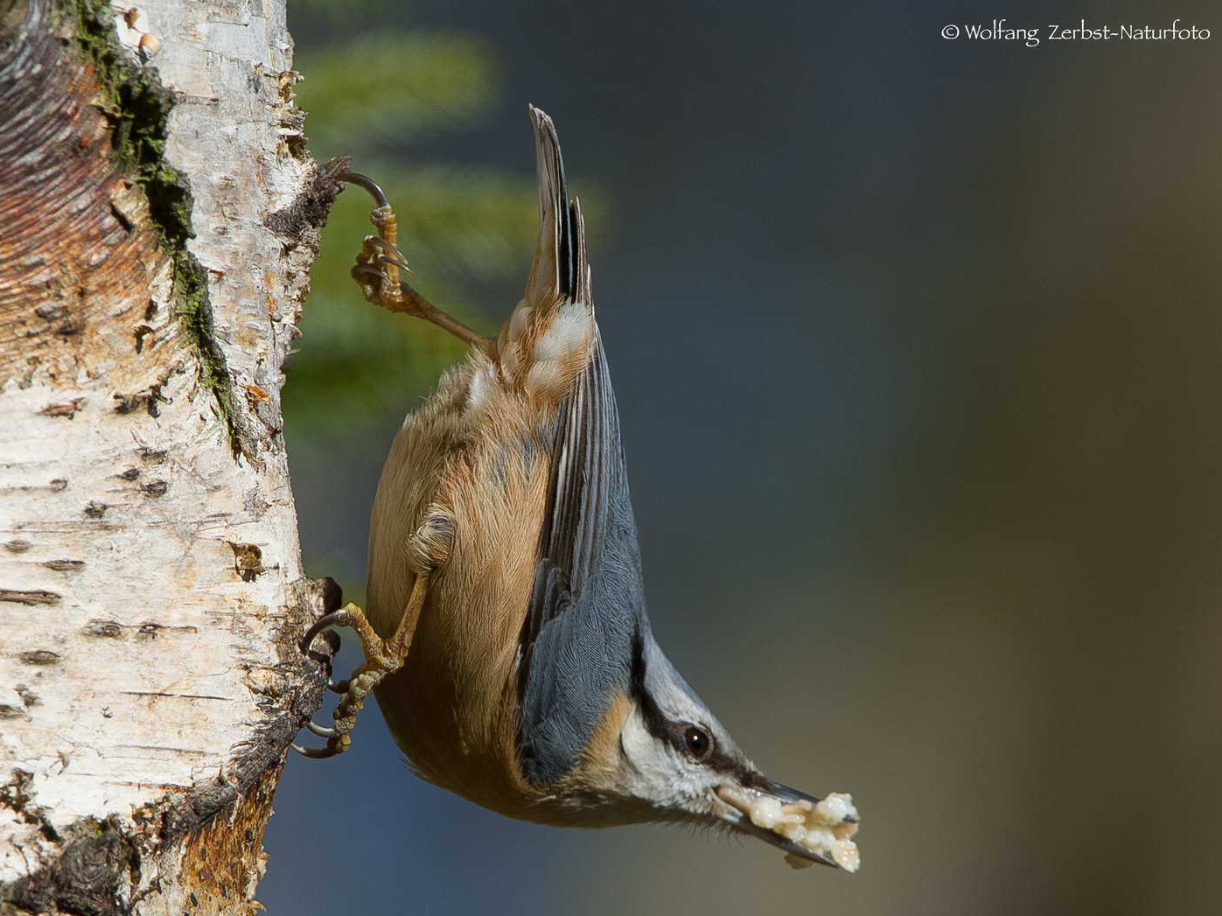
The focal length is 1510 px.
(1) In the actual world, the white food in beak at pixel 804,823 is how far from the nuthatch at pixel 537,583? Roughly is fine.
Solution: Estimated: 63 mm.
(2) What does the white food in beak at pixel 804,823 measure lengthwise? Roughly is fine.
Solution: Around 26 mm, longest side.
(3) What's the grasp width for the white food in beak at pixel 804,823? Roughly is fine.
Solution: Around 11 mm, I'd say.
